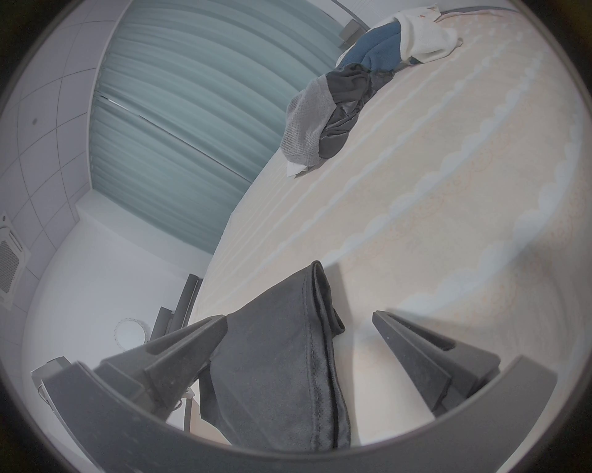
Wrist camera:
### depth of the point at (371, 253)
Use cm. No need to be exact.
It's about 12cm away.

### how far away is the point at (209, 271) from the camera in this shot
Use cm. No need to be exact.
It's about 95cm away.

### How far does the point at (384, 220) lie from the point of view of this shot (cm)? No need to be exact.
Around 13cm.

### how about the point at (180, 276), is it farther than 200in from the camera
Nope.

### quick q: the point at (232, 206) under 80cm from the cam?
Nope.

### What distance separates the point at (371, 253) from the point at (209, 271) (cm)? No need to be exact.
Around 106cm.

